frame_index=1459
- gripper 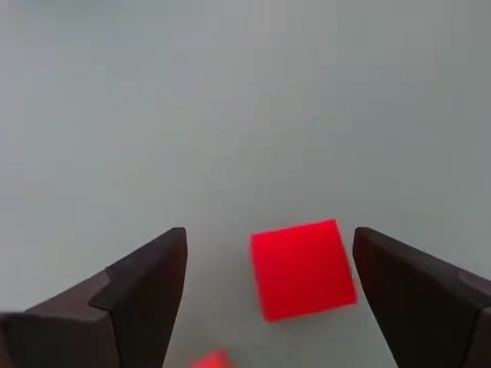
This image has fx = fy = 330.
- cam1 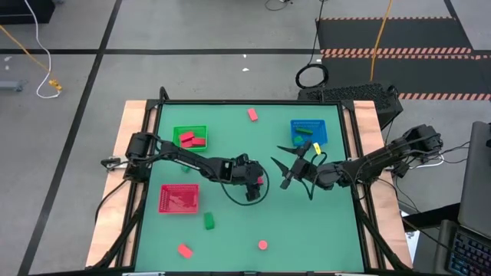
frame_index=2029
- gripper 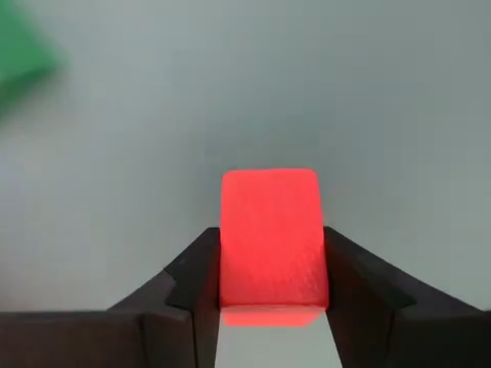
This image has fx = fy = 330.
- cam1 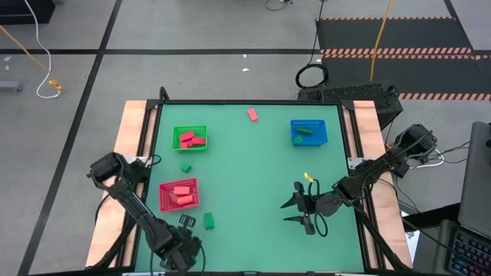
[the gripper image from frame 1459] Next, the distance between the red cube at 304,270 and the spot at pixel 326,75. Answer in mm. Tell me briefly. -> Around 103 mm, point to point.
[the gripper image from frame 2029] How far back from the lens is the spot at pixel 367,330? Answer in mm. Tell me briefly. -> About 69 mm from the camera.
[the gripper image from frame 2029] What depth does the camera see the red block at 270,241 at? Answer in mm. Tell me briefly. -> 95 mm from the camera.
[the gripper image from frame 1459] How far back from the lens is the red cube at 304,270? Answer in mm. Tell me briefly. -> The depth is 106 mm.
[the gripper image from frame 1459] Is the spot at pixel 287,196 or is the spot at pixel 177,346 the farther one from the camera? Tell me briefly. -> The spot at pixel 287,196 is further away.
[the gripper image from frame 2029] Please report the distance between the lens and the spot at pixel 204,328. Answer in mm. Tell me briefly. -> Its depth is about 73 mm.
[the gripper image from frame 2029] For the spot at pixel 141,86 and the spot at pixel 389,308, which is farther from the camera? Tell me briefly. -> The spot at pixel 141,86, I'd say.
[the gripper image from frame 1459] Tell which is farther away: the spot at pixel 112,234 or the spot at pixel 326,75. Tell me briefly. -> The spot at pixel 326,75 is further away.
